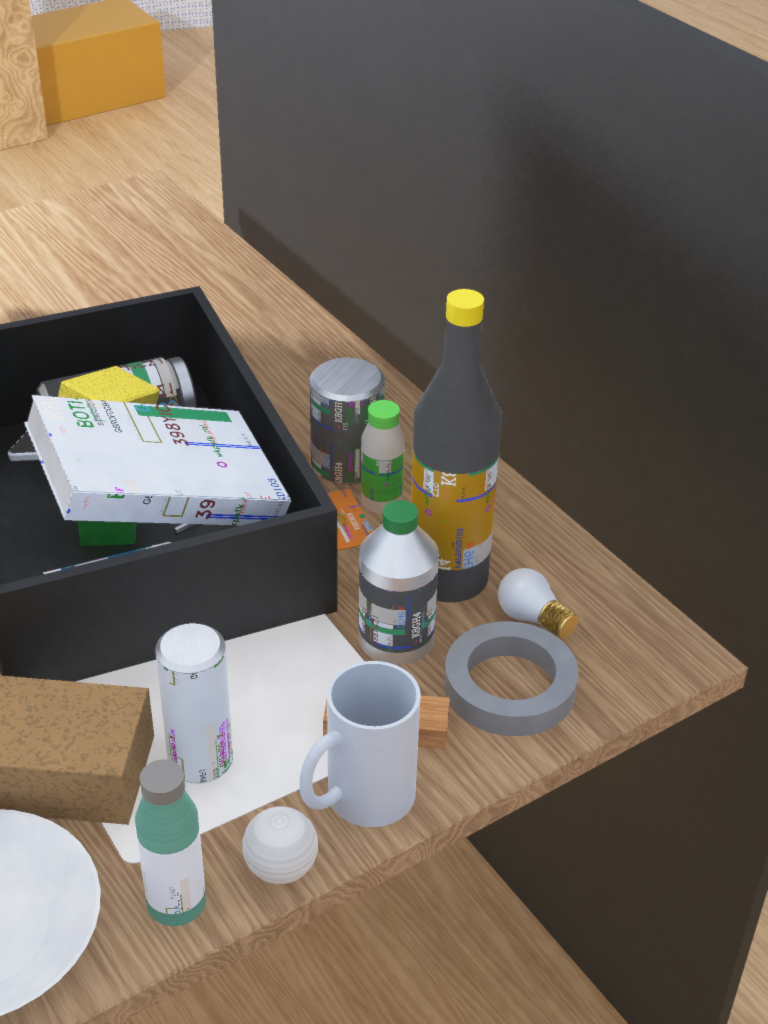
How far back from the lens is the ball at x=280, y=845, in centimeters? -> 107.6
What's the distance to the bulb at x=535, y=602 from the camera position, in centimeters? -> 130.4
What depth would a depth sensor at the camera report for point x=445, y=961, in centimeters? -> 200.6
